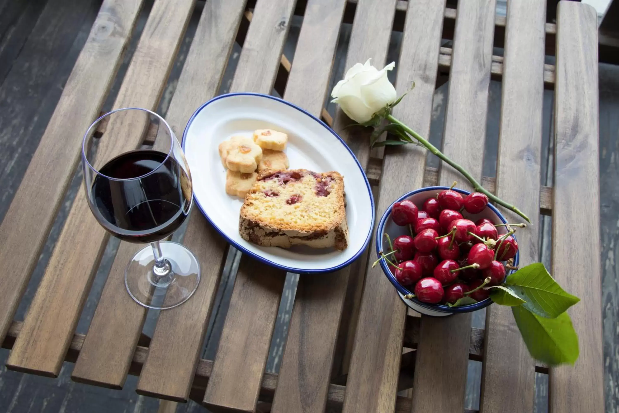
**If I drew a straight line from the white oval plate located at [299, 152] to the slice of cherry cake located at [296, 210], how long would it be in meters?**
0.103

**If I drew a straight line from the wine glass located at [143, 201] to the point at [186, 267], how long would it be in meters?**
0.156

**If I drew a straight line from the point at [437, 14] to the point at [176, 110], how long would it be in meters?**
0.361

**Find the distance between the slice of cherry cake and the camera. Use meters.**
0.918

**Do you think the white oval plate or the wine glass is closer to the camera?**
wine glass

**What's the depth to the point at [186, 267] in meters?**
0.928

